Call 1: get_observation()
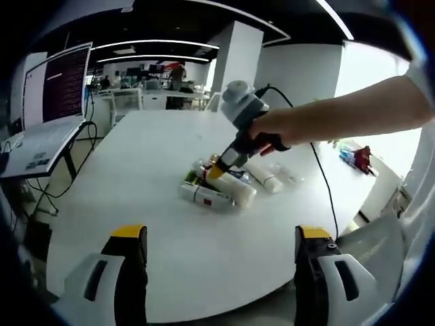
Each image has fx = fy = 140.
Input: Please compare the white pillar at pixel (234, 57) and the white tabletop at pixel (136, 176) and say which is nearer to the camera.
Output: The white tabletop.
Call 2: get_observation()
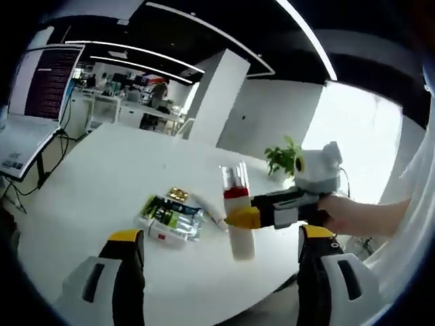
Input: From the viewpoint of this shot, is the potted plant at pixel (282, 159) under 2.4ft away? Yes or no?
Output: No.
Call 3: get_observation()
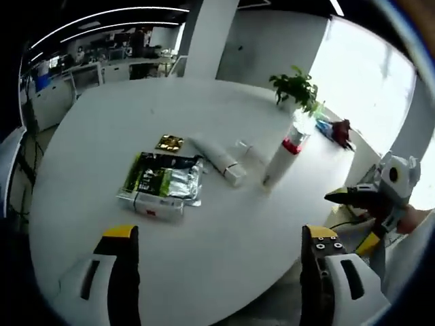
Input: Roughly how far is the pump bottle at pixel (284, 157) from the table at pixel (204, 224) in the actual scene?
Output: Roughly 0.6ft.
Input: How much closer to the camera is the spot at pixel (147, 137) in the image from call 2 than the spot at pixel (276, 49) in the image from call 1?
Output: 5.4ft.
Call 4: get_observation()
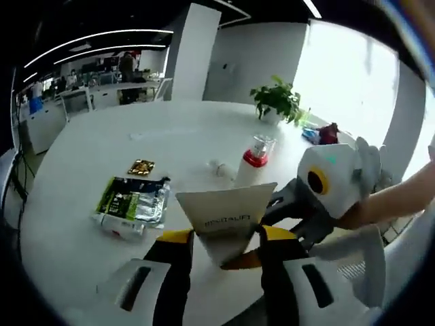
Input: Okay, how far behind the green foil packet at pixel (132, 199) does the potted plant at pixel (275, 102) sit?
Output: Roughly 1.9ft.
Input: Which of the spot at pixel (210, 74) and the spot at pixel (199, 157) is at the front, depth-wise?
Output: The spot at pixel (199, 157).
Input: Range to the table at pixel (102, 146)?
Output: Roughly 1.3ft.
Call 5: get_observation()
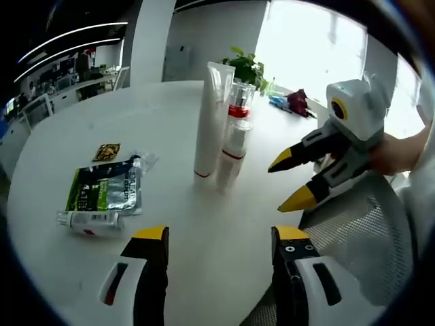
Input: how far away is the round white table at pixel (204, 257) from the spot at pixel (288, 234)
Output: Roughly 0.4ft.
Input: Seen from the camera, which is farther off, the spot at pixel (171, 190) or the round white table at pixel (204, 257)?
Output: The spot at pixel (171, 190).
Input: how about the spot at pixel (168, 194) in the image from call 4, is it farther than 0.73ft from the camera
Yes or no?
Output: Yes.
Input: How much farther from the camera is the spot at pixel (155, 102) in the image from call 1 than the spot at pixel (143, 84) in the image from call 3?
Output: 4.2ft.
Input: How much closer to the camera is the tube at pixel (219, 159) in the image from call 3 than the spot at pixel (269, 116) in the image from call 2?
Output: 8.7ft.
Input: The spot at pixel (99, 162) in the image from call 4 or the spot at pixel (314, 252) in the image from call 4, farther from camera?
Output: The spot at pixel (99, 162) in the image from call 4.
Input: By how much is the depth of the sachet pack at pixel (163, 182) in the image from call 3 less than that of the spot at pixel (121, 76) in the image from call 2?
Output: 10.6ft.
